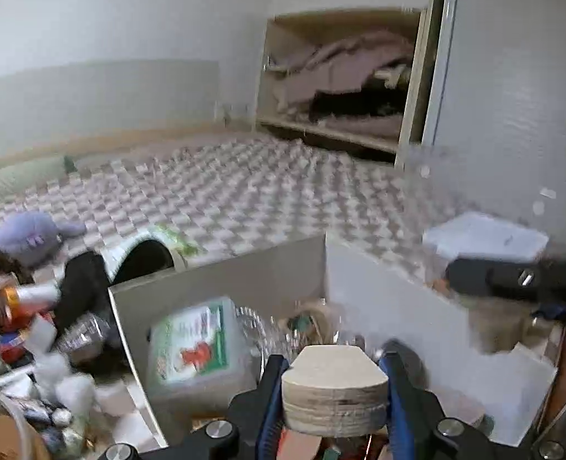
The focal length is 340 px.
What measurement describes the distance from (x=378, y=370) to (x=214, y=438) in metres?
0.057

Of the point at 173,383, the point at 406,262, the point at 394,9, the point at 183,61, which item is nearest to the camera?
the point at 173,383

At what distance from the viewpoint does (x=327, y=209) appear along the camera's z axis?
0.807 m

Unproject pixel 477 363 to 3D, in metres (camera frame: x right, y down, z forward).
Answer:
(0.174, 0.118, 0.253)

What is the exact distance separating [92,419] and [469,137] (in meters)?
1.119

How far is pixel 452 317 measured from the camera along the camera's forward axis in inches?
10.74

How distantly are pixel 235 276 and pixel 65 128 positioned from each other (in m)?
1.115

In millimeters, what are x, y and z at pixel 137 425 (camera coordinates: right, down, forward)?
(-150, 181, 270)

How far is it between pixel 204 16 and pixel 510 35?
1150 millimetres

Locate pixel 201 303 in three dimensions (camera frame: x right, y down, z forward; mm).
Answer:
(-85, 73, 337)

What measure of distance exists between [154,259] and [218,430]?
358 mm

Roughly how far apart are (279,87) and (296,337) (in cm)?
140.3

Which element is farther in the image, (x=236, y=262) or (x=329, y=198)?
(x=329, y=198)

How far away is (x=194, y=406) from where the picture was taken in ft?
0.817

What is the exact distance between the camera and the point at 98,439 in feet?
0.803

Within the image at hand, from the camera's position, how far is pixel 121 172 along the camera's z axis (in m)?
1.006

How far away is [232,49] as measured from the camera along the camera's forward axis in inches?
54.36

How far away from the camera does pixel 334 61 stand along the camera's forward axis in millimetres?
1216

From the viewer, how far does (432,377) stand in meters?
0.303

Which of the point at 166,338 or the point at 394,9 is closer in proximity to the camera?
the point at 166,338

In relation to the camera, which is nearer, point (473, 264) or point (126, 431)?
point (473, 264)

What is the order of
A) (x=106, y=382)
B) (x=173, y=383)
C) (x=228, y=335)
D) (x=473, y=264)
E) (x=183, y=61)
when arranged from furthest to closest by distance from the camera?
(x=183, y=61) > (x=106, y=382) > (x=228, y=335) > (x=173, y=383) > (x=473, y=264)

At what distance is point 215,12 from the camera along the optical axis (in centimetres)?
124.5
